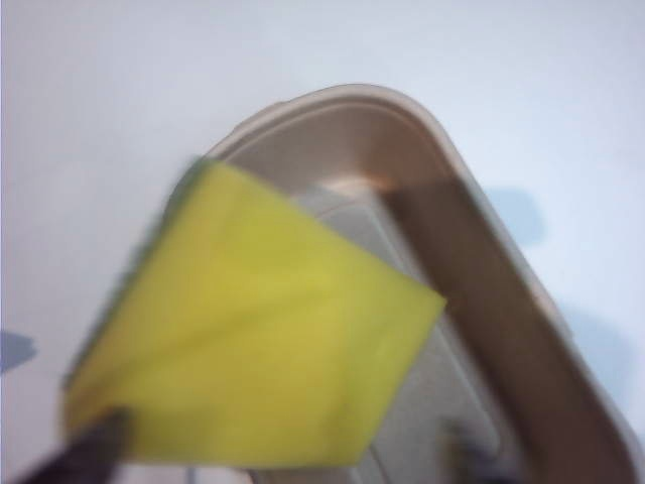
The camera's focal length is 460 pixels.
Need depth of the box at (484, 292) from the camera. 17.1 centimetres
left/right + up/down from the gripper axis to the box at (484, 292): Right by 6.6 centimetres, then down by 2.4 centimetres
